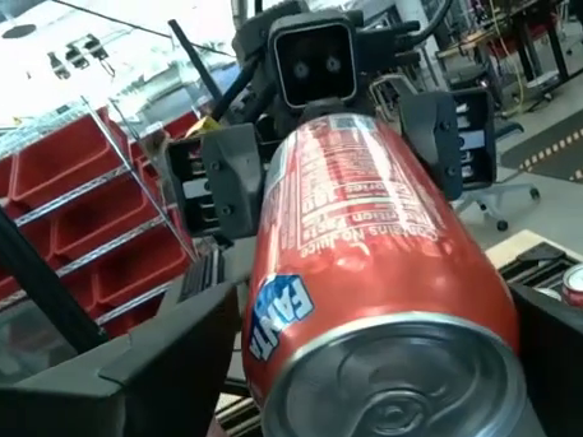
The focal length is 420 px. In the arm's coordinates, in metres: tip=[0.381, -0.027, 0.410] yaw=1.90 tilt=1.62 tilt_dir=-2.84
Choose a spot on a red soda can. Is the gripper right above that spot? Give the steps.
Red soda can: at (380, 342)
Spot straight below the gripper: (369, 302)
Error right in the image ≈ 0.004 m
Error up in the image ≈ -0.033 m
Image right, in the arm's axes = (cos(yaw), sin(yaw)) = (cos(1.90), sin(1.90)) = (-0.323, 0.946)
Image up, in the arm's axes = (-sin(yaw), cos(yaw)) = (-0.946, -0.323)
Move = error right × image right + error up × image up = 0.004 × (-0.323, 0.946) + (-0.033) × (-0.946, -0.323) = (0.030, 0.014) m
Target = tip + move = (0.381, -0.027) + (0.030, 0.014) = (0.411, -0.013) m
Length of the move = √(0.030² + 0.014²) = 0.033 m
Lined up (within 0.02 m)? 0.033 ≥ 0.02, so no
